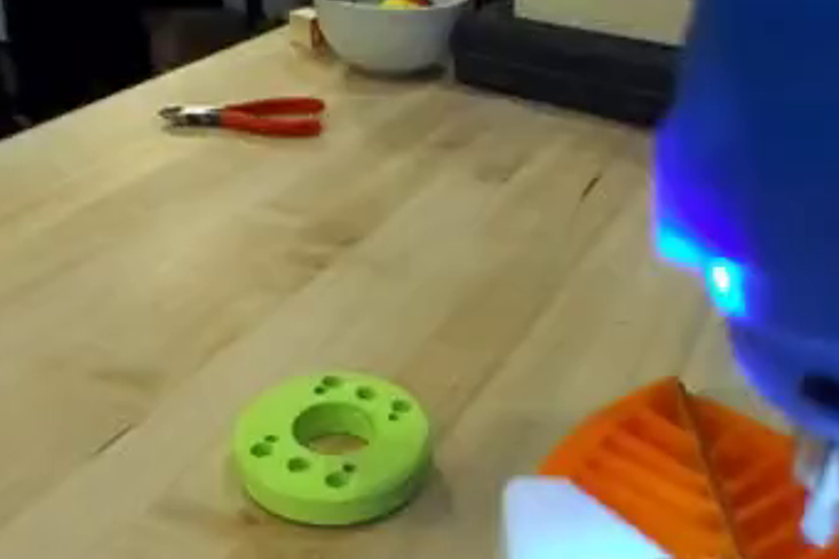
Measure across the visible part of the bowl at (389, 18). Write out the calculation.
True size ≈ 13.9 cm
Opposite edges: (310, 21), (456, 21)
Apparent size = 456 - 310 = 146 px
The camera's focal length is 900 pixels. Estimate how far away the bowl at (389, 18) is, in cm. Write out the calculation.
Depth = focal length * true size / apparent size = 900 * 13.9 / 146 = 85.7 cm
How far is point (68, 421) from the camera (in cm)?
43.4
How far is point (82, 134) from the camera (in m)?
0.71
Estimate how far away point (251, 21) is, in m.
2.39
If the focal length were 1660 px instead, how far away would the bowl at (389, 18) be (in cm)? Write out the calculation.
Depth = focal length * true size / apparent size = 1660 * 13.9 / 146 = 158.0 cm
